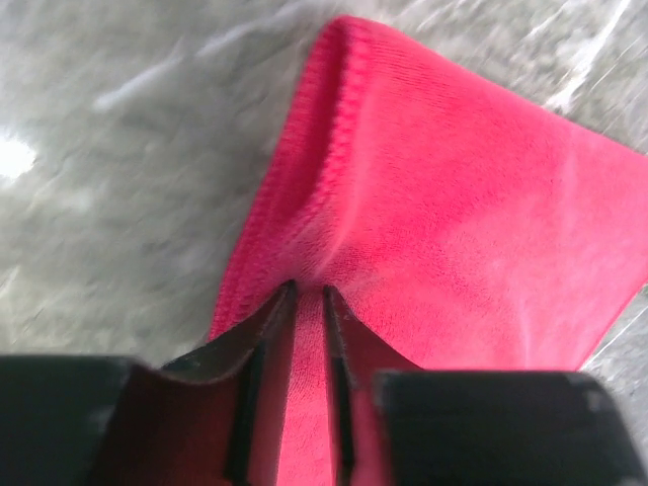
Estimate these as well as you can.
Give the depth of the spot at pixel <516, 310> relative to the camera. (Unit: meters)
About 0.208 meters.
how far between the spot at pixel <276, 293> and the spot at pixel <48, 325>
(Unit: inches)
About 2.8 inches.
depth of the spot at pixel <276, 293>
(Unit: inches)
About 5.2 inches.
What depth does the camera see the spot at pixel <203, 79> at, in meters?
About 0.106 meters.
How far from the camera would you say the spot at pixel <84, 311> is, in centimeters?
About 12.3 centimeters.
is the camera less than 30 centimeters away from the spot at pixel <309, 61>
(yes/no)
Yes.
